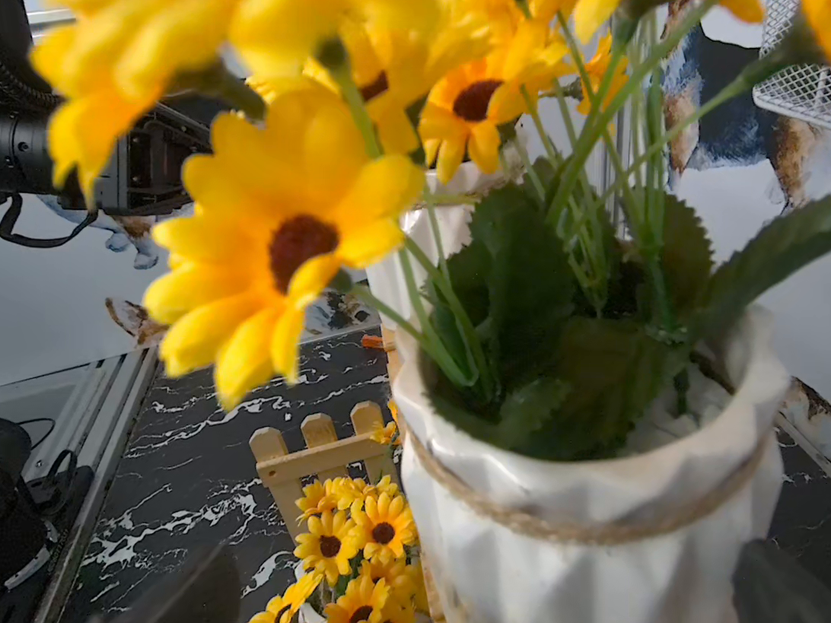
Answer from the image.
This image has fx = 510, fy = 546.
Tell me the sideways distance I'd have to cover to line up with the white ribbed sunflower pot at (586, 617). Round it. right: 0.02 m
